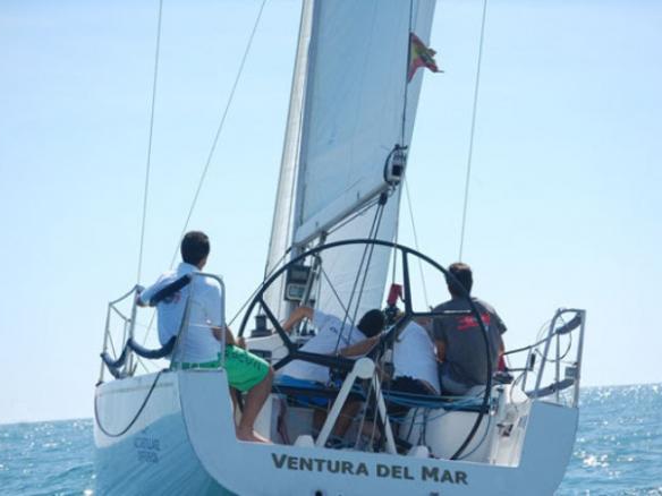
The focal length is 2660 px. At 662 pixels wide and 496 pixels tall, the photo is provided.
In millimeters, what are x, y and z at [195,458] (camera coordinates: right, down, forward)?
(-657, 1019, 12900)

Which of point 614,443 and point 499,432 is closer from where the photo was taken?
point 499,432

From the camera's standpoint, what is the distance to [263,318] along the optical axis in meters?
18.4

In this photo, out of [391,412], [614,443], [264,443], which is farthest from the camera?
[614,443]

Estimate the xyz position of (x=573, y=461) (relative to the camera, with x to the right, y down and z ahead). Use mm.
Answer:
(3777, 3335, 41522)

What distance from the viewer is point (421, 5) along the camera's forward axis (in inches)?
785

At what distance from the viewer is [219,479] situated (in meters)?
12.8

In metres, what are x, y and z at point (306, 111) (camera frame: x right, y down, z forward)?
(-0.18, -1.00, 19.39)

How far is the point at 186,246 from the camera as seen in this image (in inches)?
562

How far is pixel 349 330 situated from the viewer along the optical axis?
599 inches

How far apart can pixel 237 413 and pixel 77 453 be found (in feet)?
154

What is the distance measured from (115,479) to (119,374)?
79 cm

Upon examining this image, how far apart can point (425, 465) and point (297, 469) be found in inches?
25.5

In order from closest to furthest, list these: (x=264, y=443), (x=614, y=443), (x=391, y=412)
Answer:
(x=264, y=443)
(x=391, y=412)
(x=614, y=443)

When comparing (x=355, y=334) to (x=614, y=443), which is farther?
(x=614, y=443)

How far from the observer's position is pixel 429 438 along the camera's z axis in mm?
15858

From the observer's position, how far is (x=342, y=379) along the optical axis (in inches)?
598

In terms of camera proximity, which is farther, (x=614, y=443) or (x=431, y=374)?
(x=614, y=443)

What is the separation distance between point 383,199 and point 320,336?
4.89 ft

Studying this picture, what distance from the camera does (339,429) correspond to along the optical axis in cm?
1525

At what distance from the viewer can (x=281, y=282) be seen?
73.9 feet

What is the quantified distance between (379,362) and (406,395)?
391mm

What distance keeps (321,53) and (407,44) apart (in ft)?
6.06
